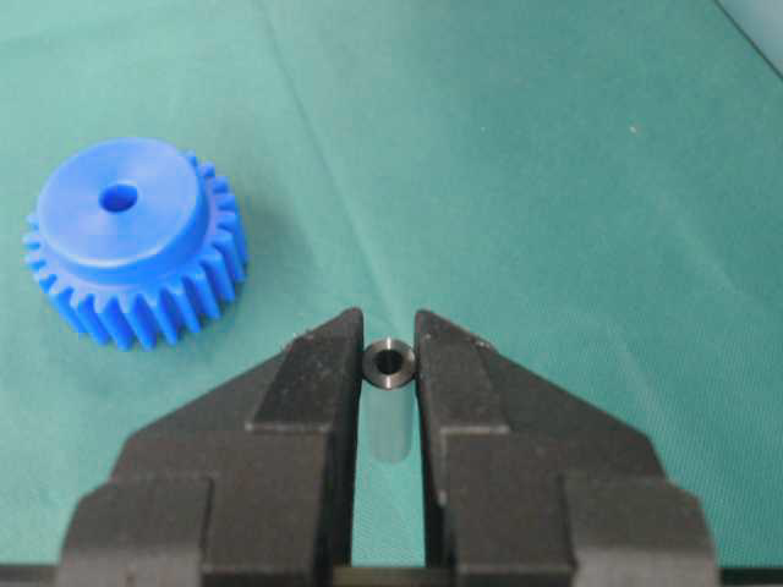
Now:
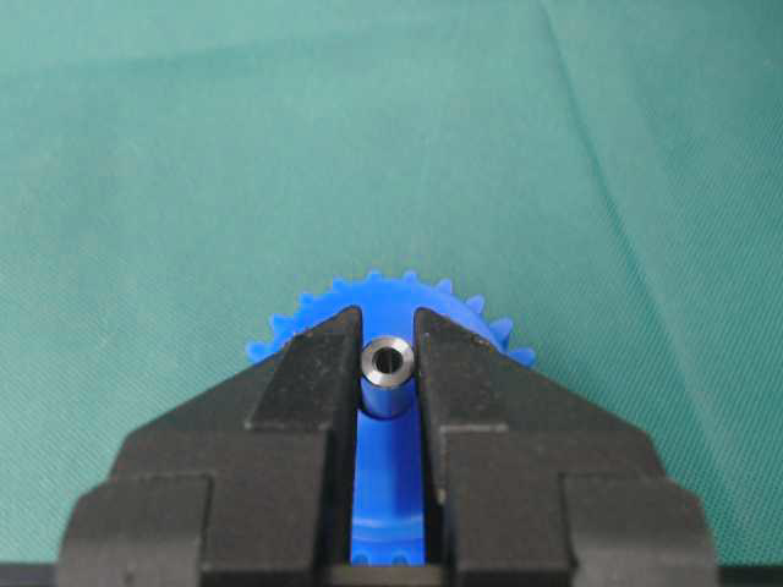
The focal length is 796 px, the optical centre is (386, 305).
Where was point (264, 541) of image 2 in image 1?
on the gripper
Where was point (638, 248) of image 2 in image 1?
[317, 128]
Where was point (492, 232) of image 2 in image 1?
[220, 130]
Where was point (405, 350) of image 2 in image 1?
moved
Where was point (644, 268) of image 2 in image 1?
[321, 139]
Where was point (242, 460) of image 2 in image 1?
on the gripper
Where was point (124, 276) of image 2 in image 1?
out of view
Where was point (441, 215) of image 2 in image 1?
[185, 124]
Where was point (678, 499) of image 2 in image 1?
on the gripper
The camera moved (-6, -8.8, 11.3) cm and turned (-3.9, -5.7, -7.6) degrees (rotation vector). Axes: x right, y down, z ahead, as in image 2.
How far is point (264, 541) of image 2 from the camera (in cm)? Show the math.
Same point in image 1: it moves with the camera, so can't triangulate
Depth by eye ≈ 7.8 cm
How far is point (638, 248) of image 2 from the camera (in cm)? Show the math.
Same point in image 1: (317, 128)
Lens distortion: small
Corrected for the turn = (317, 128) rotated by (3.9, 5.7, 7.6) degrees = (424, 68)
Shift in x = 424 - 638 = -214 px
Pixels from centre = 424 - 386 = 38 px
Depth = (focal length * move right - pixels from centre * move ahead) / shift = (796 * (-6) - 38 * 11.3) / (-214) = (-4776 - 429.4) / (-214) = -5205.4 / (-214) = 24.3 cm
